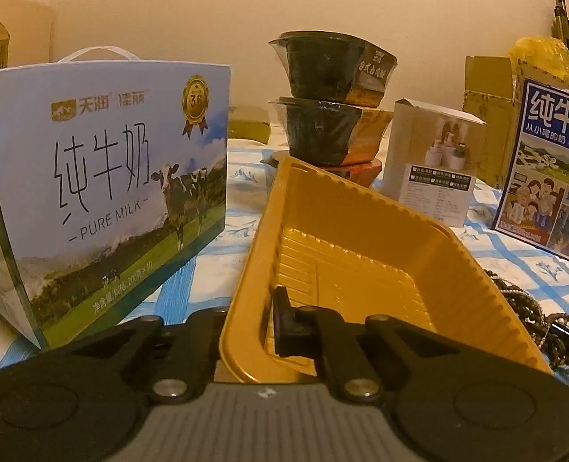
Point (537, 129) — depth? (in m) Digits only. 0.411
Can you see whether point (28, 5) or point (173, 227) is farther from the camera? point (28, 5)
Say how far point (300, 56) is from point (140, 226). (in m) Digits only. 0.282
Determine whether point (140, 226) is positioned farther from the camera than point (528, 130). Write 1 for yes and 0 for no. 0
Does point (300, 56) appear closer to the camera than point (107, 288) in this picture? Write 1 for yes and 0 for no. 0
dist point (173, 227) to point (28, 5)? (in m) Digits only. 1.197
